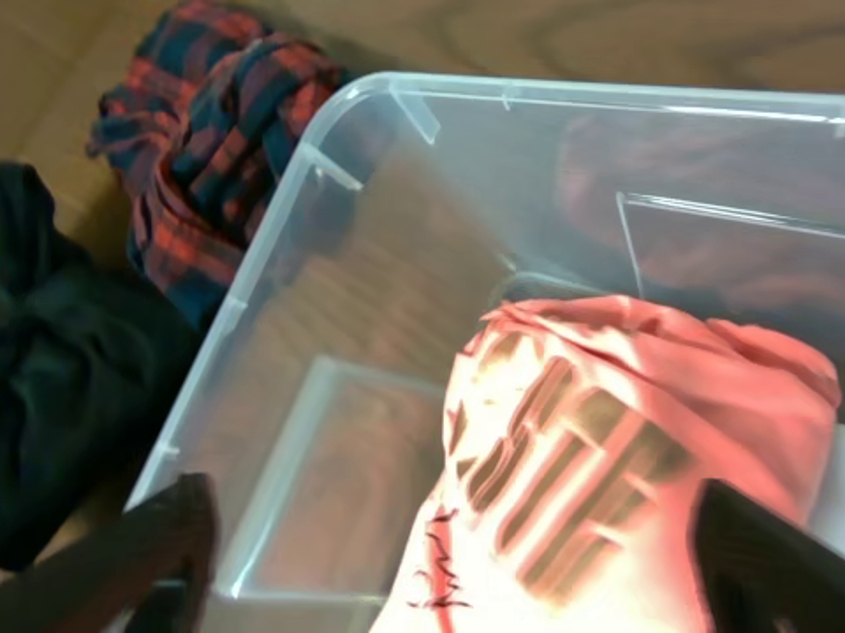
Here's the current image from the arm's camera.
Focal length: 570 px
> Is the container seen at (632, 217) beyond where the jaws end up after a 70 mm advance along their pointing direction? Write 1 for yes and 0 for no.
1
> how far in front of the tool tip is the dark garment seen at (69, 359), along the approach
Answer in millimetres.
244
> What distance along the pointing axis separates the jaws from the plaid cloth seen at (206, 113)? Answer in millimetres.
312
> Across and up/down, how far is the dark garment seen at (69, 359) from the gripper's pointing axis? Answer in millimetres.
left by 248 and down by 106
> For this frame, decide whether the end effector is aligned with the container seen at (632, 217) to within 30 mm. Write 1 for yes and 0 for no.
0
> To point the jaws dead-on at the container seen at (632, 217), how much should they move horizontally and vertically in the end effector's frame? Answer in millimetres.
right by 57 and up by 23
